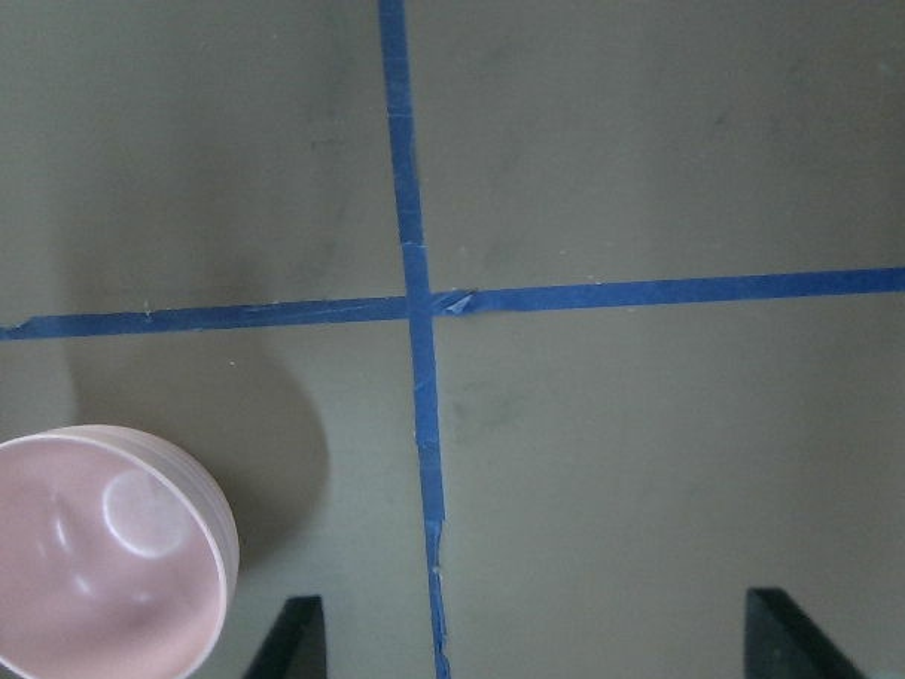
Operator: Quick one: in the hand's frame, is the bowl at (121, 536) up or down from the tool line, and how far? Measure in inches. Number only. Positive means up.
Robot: -1.8
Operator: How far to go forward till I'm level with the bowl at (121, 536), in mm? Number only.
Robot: 165
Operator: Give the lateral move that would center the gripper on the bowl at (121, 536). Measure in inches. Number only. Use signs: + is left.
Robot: 7.3
